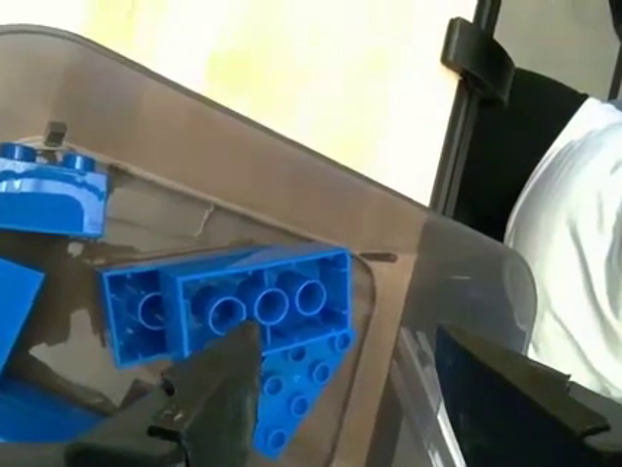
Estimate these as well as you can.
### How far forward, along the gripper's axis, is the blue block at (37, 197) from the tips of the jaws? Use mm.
Measured along the approach axis, the fingertips are short of the blue block at (37, 197) by 32mm.

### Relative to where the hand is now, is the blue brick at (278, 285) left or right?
To line up with the blue brick at (278, 285), the gripper must shift left.

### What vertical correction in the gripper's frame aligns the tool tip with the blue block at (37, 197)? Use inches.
The up/down offset of the blue block at (37, 197) from the tool axis, in the gripper frame, is 1.1in up.

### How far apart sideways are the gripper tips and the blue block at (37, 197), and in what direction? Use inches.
The horizontal offset in the image from the tool tip to the blue block at (37, 197) is 3.3in left.

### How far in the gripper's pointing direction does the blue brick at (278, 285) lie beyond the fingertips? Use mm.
The fingertips would draw level with the blue brick at (278, 285) after a forward move of 54mm.

